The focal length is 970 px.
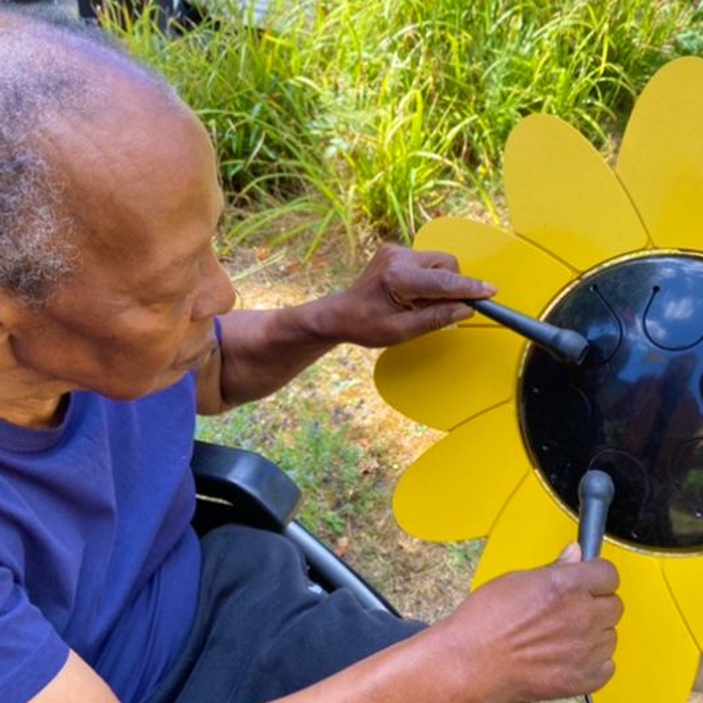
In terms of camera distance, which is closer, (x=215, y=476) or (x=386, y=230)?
(x=215, y=476)

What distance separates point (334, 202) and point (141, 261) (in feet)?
6.11

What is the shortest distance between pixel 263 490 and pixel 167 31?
2301mm

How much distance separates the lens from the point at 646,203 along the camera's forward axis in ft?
3.10

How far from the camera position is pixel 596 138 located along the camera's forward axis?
2624 mm

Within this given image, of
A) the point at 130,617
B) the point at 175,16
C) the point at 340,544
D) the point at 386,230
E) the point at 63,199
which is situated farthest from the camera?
the point at 175,16

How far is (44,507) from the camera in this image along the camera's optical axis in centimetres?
86

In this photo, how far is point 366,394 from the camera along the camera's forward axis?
2280 mm

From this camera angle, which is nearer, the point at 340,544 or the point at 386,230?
the point at 340,544

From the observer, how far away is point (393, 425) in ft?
7.22

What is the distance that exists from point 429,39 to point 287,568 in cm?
188

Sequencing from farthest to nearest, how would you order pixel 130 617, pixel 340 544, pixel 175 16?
pixel 175 16
pixel 340 544
pixel 130 617

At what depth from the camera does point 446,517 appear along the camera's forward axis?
1044mm

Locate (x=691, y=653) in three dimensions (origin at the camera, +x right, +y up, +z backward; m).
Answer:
(0.33, -0.29, -0.92)

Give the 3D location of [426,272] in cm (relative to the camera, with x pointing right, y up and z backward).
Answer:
(8, 8, -102)

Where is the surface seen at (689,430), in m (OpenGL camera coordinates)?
(0.31, -0.07, -0.88)

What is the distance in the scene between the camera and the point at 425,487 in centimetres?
105

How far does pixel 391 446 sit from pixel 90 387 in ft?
4.47

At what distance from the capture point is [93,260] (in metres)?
0.72

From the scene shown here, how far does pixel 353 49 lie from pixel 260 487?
1.84 meters

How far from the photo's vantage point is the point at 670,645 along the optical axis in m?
0.93

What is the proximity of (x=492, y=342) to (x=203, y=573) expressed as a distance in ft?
1.40

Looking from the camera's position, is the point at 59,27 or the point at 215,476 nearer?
the point at 59,27
